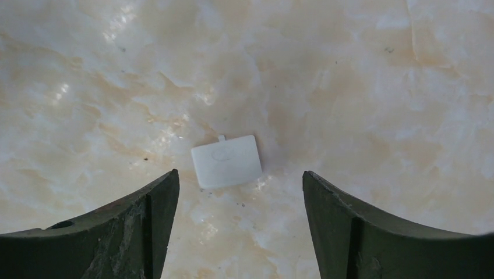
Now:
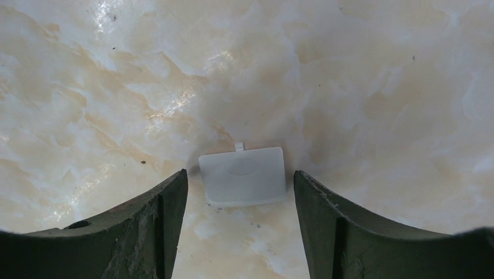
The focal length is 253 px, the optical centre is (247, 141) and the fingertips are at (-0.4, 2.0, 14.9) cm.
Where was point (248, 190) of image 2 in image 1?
[231, 172]
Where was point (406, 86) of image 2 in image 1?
[335, 82]
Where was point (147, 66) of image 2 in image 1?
[148, 82]
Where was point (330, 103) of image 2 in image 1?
[284, 99]
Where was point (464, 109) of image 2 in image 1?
[377, 95]
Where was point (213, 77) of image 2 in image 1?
[198, 87]
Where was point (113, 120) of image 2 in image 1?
[122, 126]
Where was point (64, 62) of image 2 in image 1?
[84, 84]
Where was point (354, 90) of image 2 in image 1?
[300, 88]
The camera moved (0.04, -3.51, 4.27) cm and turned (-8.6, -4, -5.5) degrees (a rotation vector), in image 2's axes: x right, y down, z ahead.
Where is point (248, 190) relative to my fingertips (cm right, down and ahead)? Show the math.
Same point in image 1: (231, 172)
Lens distortion: small
Without the rotation = (231, 172) rotated by (8.6, 4, 5.5) degrees = (248, 133)
Parallax in y = 133 - 190 = -57 px
Pixels from centre = 133 - 141 = -8 px
Depth = (focal length × move down - pixels from centre × move ahead) / parallax = (253 × (-3.51) - (-8) × 4.27) / (-57) = (-888.03 - (-34.16)) / (-57) = -853.87 / (-57) = 15.0 cm
Right of the camera = (x - centre x) × depth / focal length = (248 - 247) × 15.0 / 253 = 0.1 cm
Down from the camera = (y - centre y) × depth / focal length = (190 - 141) × 15.0 / 253 = 2.9 cm
From the fingertips = (right, down, depth) - fingertips = (0.1, 2.9, 15.0) - (-0.4, 2.0, 14.9) = (0.5, 0.9, 0.1) cm
If I closed now, would that point be between the fingertips? yes
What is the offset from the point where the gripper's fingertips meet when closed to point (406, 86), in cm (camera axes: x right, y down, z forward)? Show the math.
Same point in image 1: (335, 82)
Lens distortion: small
Without the rotation = (335, 82) rotated by (8.6, 4, 5.5) degrees = (368, 48)
Parallax in x = 368 - 406 = -38 px
Pixels from centre = 368 - 247 = 121 px
Depth = (focal length × move right - pixels from centre × move ahead) / parallax = (253 × 0.04 - 121 × 4.27) / (-38) = (10.12 - 516.67) / (-38) = -506.55 / (-38) = 13.3 cm
Right of the camera = (x - centre x) × depth / focal length = (406 - 247) × 13.3 / 253 = 8.4 cm
Down from the camera = (y - centre y) × depth / focal length = (86 - 141) × 13.3 / 253 = -2.9 cm
From the fingertips = (right, down, depth) - fingertips = (8.4, -2.9, 13.3) - (-0.4, 2.0, 14.9) = (8.8, -4.9, -1.6) cm
If I closed now, would that point be between the fingertips? no
